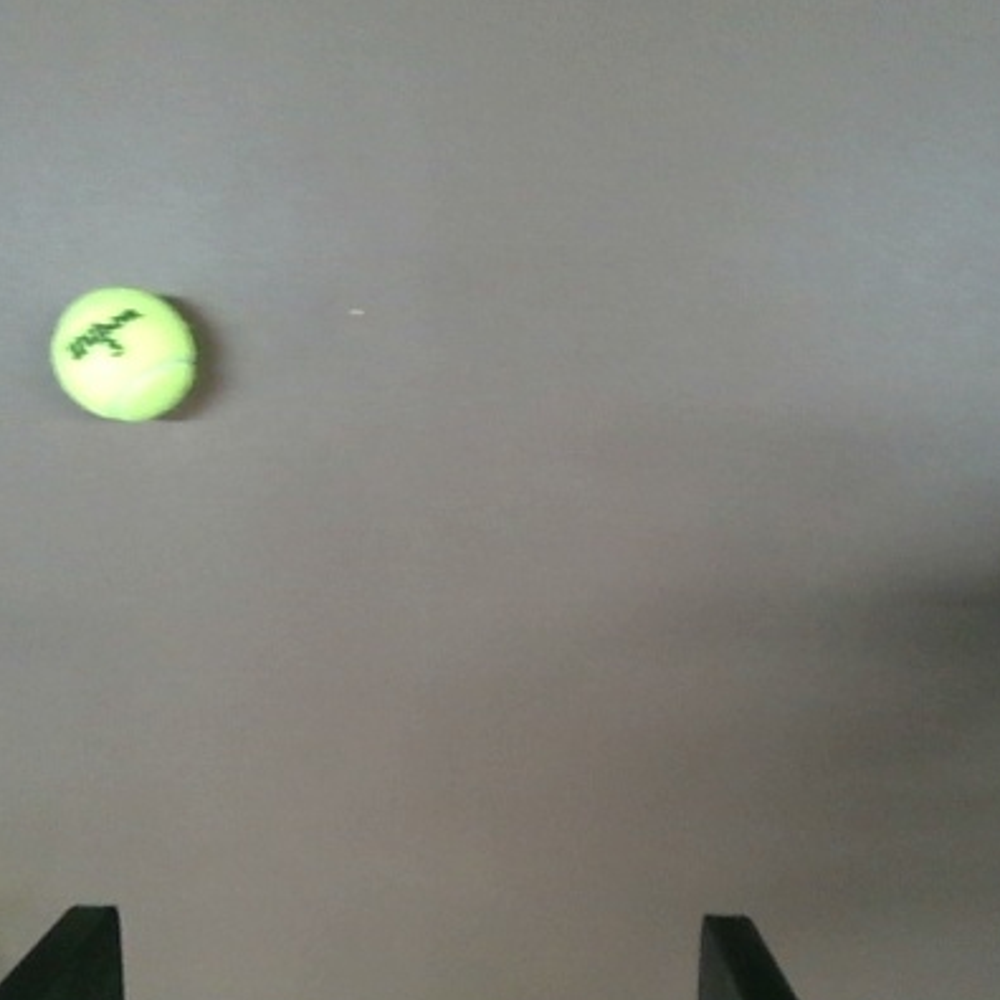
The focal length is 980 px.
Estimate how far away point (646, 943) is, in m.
0.641
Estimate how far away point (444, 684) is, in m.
0.596
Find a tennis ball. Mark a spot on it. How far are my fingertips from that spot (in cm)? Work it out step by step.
Where the fingertips would meet: at (412, 969), depth ≈ 16.4 cm
Tennis ball: at (120, 348), depth ≈ 48.8 cm
Ahead = object depth - fingertip depth = 48.8 - 16.4 = 32.4 cm
Right of the fingertips ≈ -16.6 cm
Down from the fingertips ≈ -18.7 cm
Straight-line distance = sqrt(ahead^2 + right^2 + down^2) = sqrt(32.4^2 + (-16.6)^2 + (-18.7)^2) = 40.9 cm
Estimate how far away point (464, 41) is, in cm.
50.5
